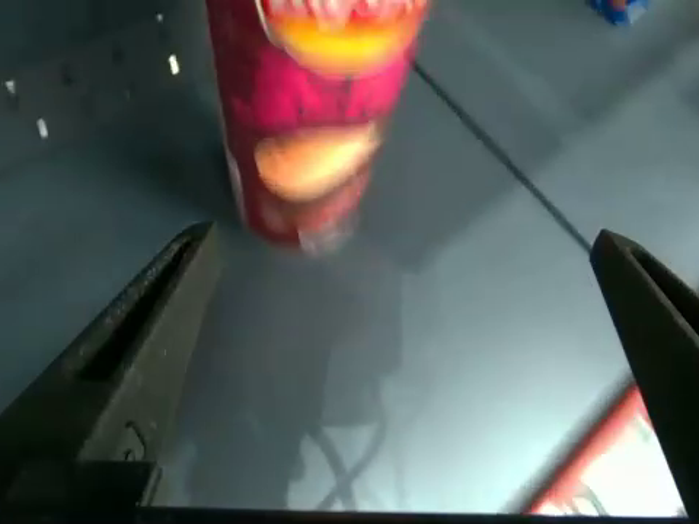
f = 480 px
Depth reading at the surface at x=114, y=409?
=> It's 3.0 inches away.
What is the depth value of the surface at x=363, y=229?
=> Estimated at 10.2 inches.
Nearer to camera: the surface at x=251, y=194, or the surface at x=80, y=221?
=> That's the surface at x=251, y=194.
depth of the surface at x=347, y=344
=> The surface at x=347, y=344 sits about 9.3 inches away.
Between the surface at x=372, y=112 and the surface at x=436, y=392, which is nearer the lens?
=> The nearer one is the surface at x=372, y=112.
